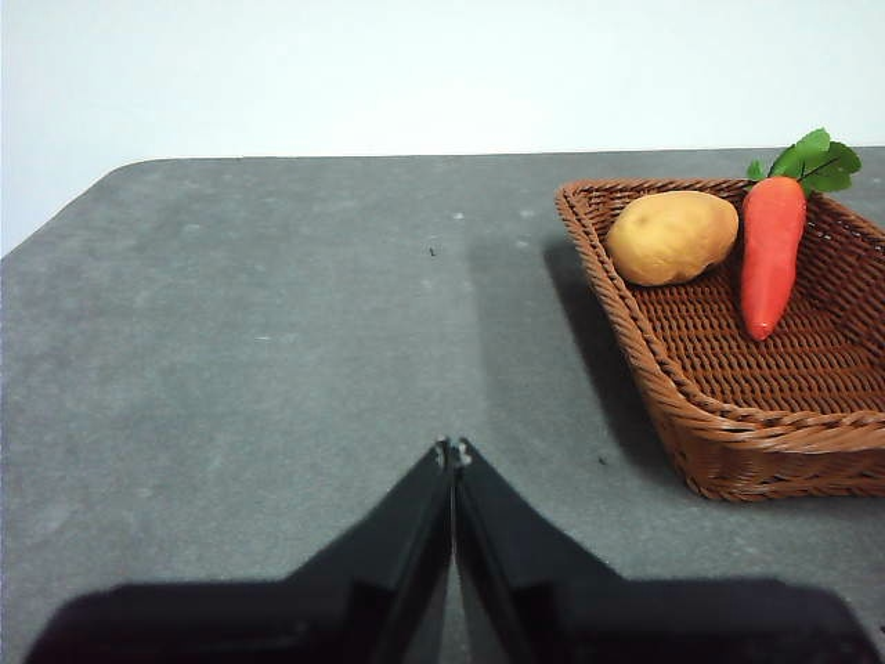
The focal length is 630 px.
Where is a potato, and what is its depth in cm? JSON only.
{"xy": [668, 235], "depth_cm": 40.4}
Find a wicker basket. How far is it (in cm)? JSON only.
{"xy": [776, 418], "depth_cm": 23.2}
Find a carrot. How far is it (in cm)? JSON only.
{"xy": [776, 201], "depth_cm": 42.4}
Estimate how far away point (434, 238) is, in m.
0.537
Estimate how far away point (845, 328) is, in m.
0.387
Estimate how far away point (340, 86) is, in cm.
70.7
